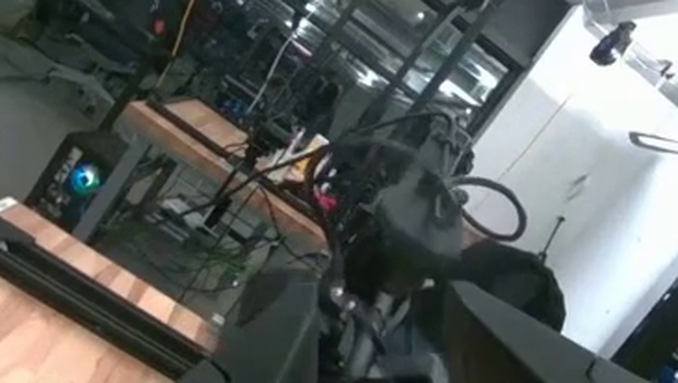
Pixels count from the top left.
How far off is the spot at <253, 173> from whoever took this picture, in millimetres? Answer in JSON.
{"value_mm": 1980}
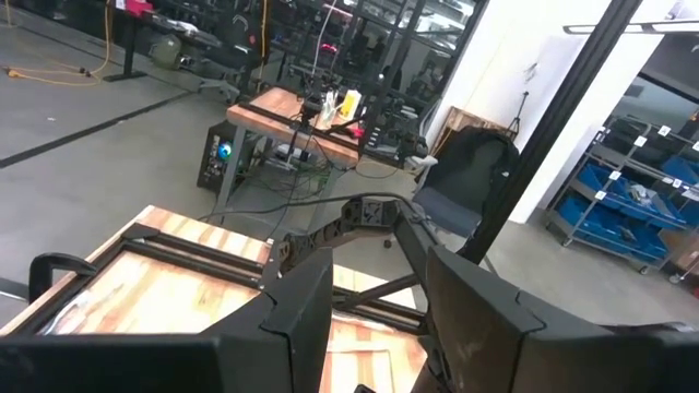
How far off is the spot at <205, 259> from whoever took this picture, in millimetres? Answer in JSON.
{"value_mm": 823}
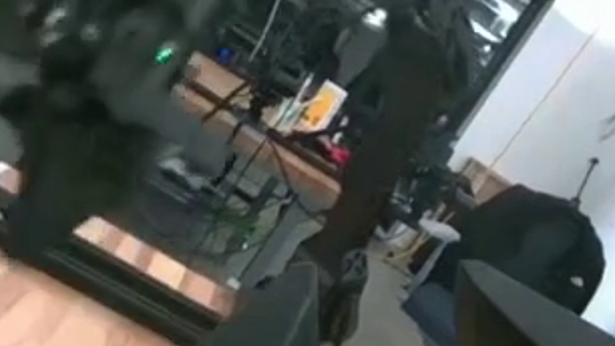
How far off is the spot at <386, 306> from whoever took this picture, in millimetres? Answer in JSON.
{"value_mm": 3519}
